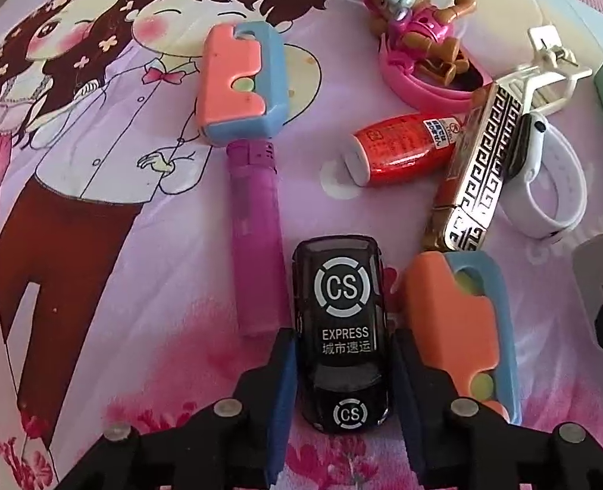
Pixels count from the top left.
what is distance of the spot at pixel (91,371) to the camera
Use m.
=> Its depth is about 0.124 metres.
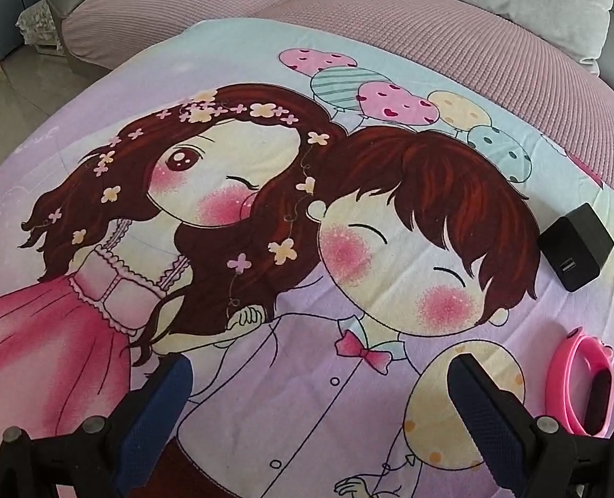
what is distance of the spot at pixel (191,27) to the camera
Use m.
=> Its depth is about 0.306 metres.
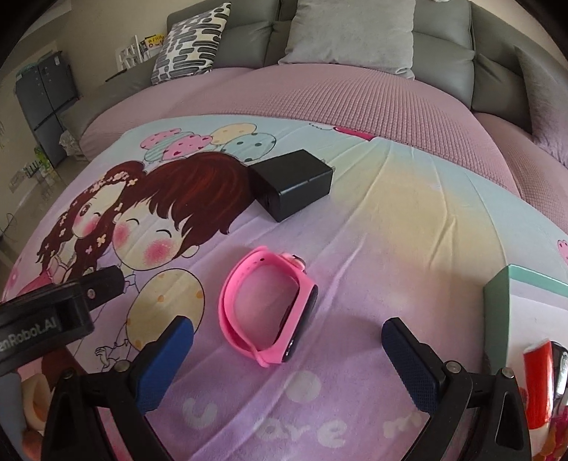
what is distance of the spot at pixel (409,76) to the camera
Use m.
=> Its depth is about 0.462 metres.
